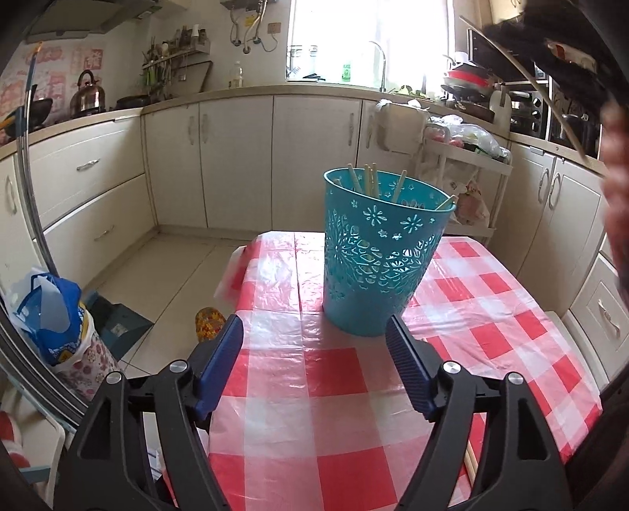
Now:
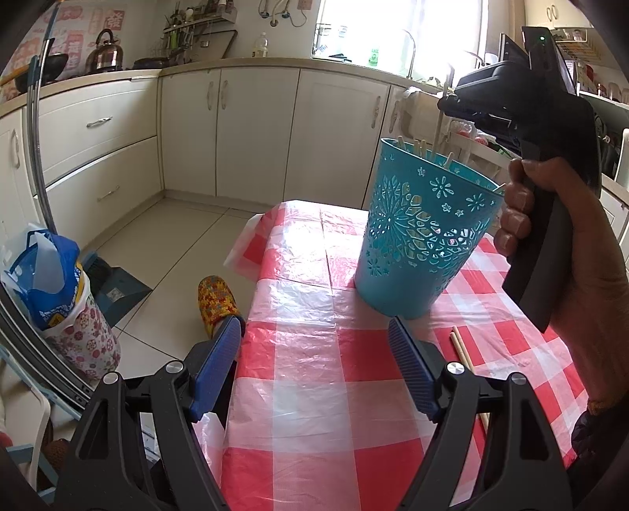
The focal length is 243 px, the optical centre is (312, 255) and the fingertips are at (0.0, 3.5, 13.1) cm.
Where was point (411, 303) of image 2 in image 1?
[372, 322]
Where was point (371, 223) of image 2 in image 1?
[326, 252]
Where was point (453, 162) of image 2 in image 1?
[406, 180]
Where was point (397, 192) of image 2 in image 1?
[338, 223]
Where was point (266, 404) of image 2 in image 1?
[239, 418]
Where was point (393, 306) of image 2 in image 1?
[355, 326]
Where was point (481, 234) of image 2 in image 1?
[430, 250]
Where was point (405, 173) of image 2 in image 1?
[341, 206]
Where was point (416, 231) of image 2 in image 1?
[360, 257]
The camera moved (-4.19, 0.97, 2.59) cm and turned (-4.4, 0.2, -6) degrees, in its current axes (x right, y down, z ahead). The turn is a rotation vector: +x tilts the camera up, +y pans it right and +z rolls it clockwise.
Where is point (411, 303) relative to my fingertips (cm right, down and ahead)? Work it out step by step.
Same point in image 1: (372, 322)
Lens distortion: too large to triangulate
Depth by eye ~ 22.5 cm
Right of the camera ~ 9.8 cm
Down from the camera ~ 4.8 cm
Offset = (right, down, depth) - fingertips = (9.8, 4.8, 22.5) - (0.0, 3.5, 13.1) = (9.8, 1.3, 9.4) cm
Between the fingers? no
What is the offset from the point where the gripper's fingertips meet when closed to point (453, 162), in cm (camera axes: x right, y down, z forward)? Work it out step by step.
Same point in image 1: (406, 180)
Lens distortion: too large to triangulate
Depth by eye ~ 23.6 cm
Right of the camera ~ 16.5 cm
Down from the camera ~ -10.9 cm
Offset = (right, down, depth) - fingertips = (16.5, -10.9, 23.6) - (0.0, 3.5, 13.1) = (16.5, -14.4, 10.5) cm
Between the fingers? no
